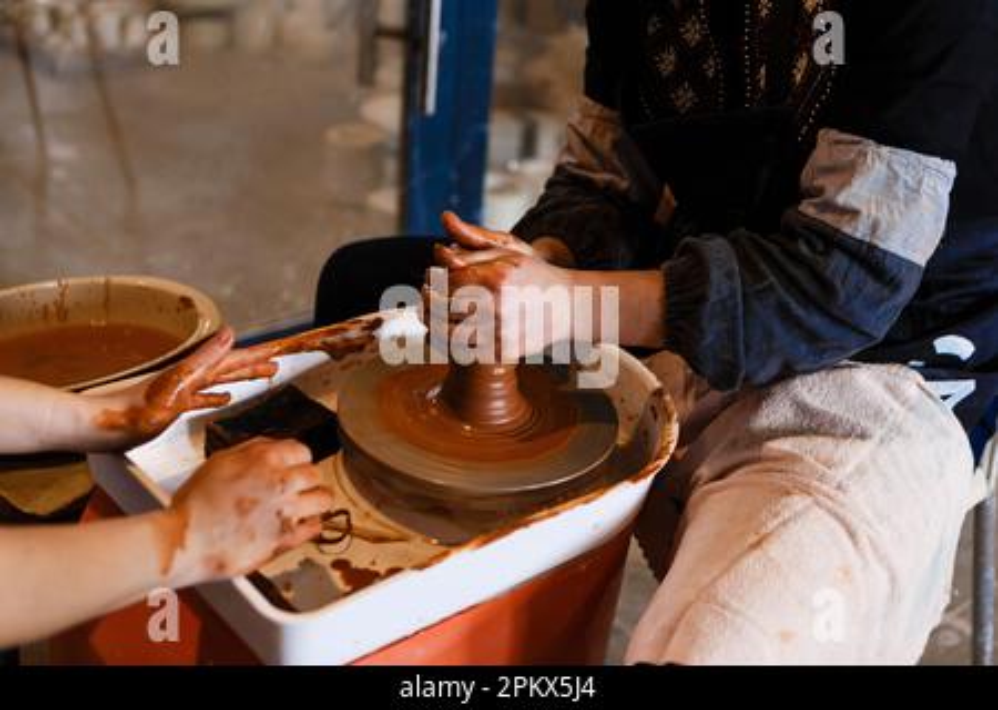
how long the pottery wheel is in m? Format: JSON
Answer:
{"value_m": 0.29}
Depth reading at the pottery wheel in m? Format: JSON
Answer:
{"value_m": 1.78}
